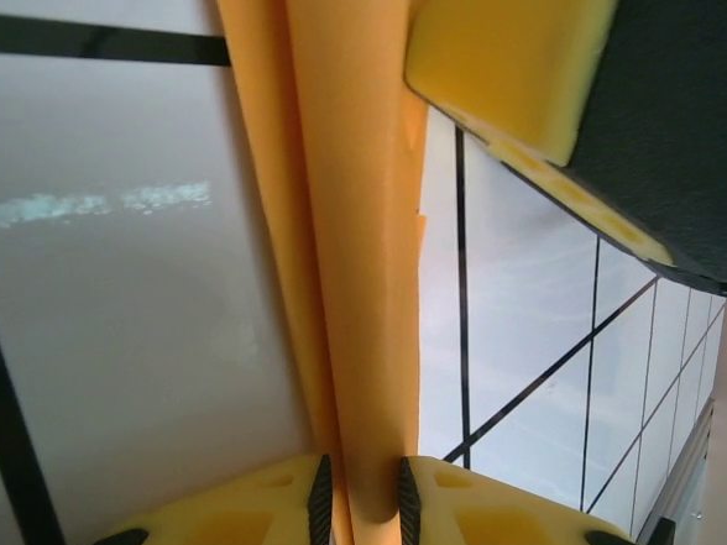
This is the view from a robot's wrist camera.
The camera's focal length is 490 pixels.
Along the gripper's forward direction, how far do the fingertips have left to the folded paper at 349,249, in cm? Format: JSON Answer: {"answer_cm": 0.8}
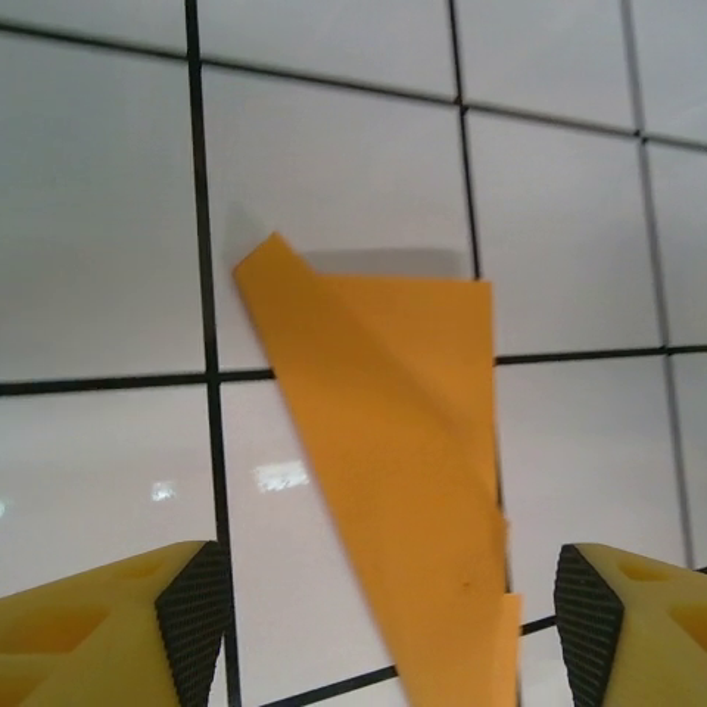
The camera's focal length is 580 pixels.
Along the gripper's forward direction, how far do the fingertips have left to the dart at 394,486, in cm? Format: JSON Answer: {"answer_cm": 8.8}
